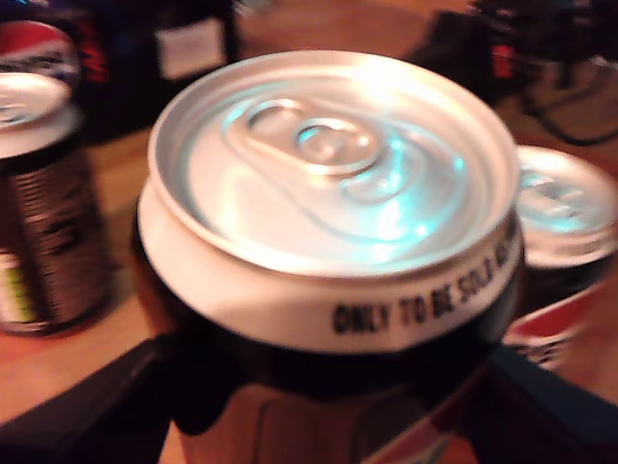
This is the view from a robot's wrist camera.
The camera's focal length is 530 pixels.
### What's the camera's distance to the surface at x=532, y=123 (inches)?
The camera is separated from the surface at x=532, y=123 by 19.3 in.

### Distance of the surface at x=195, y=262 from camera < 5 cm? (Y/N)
N

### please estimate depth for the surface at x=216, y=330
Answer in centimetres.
Looking through the camera, the surface at x=216, y=330 is about 6.4 cm away.

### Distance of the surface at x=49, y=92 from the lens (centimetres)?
Along the camera's viewing axis, the surface at x=49, y=92 is 22.3 cm out.

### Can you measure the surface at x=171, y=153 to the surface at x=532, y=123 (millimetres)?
The surface at x=171, y=153 and the surface at x=532, y=123 are 479 mm apart.

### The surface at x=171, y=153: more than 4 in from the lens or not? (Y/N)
N

